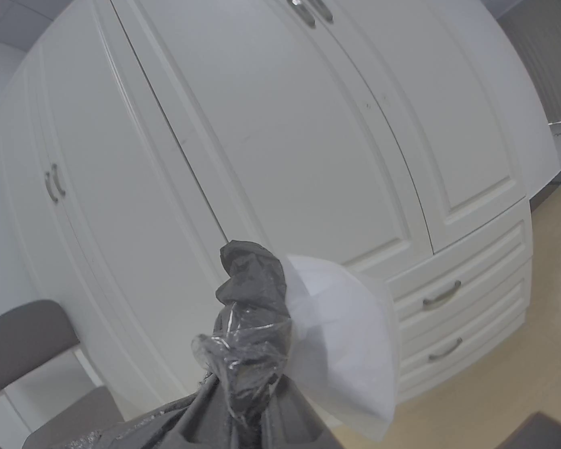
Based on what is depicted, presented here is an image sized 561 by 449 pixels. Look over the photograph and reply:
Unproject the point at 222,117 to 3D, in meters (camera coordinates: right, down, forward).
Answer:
(-0.108, -0.217, 0.391)

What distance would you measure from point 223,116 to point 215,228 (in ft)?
0.747

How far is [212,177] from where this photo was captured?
0.403m

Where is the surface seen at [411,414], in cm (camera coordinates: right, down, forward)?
(41.7, 52.5, 41.5)

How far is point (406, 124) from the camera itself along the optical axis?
1.296 feet

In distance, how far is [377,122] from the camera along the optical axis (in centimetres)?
39.5

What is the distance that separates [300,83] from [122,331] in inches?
29.93

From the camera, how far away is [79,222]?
40.7cm

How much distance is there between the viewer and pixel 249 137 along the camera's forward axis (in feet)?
1.301

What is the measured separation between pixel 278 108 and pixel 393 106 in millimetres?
236

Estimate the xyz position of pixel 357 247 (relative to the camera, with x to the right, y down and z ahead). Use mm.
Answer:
(156, 44, 418)

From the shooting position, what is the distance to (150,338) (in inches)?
17.26

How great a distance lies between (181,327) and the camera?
0.434m

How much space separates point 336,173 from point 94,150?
57.2 centimetres

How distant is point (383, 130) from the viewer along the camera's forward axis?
0.397 metres

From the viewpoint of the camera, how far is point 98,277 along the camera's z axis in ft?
1.384

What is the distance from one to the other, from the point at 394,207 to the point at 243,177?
0.308 m

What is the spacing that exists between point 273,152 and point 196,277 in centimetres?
30.5
